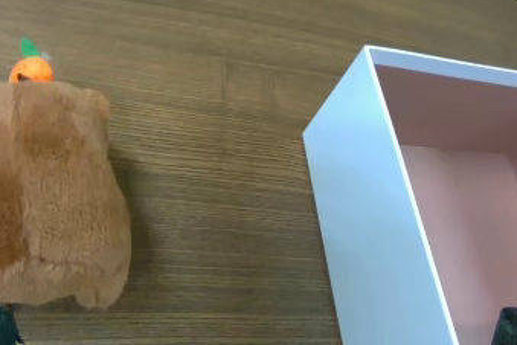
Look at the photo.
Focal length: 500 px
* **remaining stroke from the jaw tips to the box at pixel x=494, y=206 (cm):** 24.5
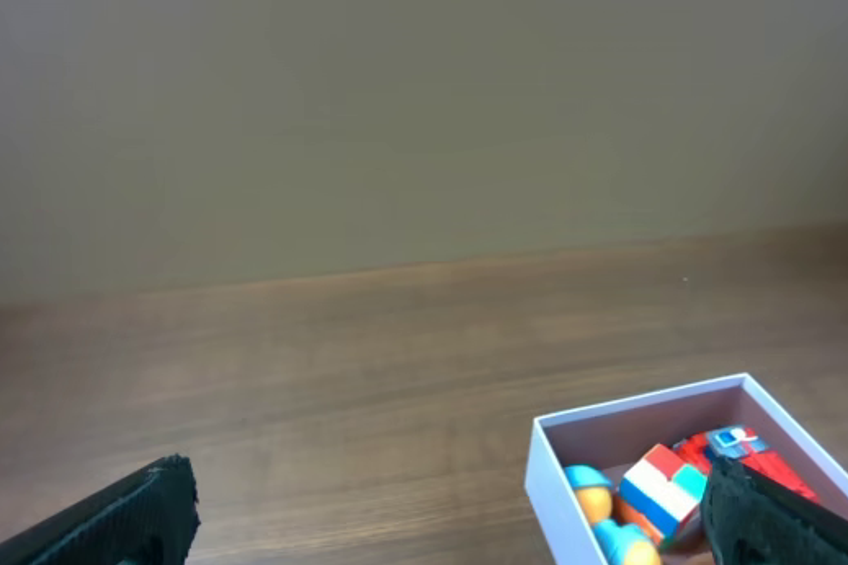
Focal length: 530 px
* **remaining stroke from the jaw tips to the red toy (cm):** 24.0
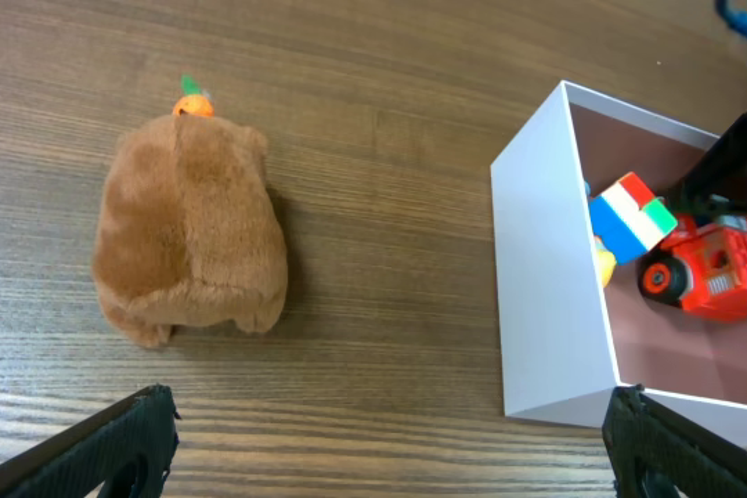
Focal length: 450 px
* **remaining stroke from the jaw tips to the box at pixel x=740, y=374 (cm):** 17.0
